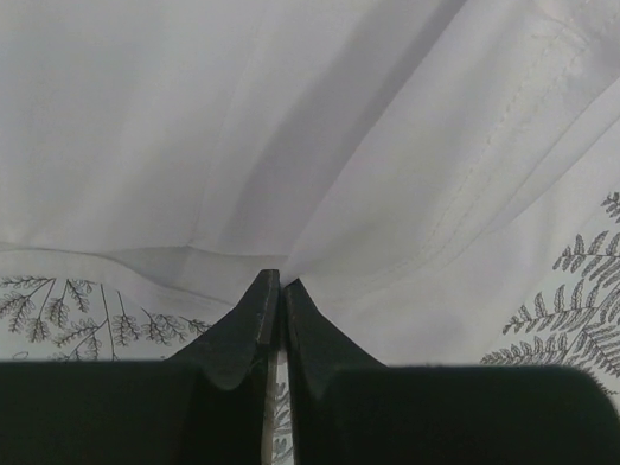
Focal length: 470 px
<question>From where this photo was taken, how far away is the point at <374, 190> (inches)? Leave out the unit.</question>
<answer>6.9</answer>
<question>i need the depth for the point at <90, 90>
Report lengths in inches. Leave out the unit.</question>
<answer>6.4</answer>
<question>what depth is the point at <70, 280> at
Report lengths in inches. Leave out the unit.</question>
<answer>7.8</answer>
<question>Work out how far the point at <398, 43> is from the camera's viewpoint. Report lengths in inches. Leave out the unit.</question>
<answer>6.1</answer>
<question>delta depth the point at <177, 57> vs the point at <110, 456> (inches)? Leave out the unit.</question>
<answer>5.1</answer>
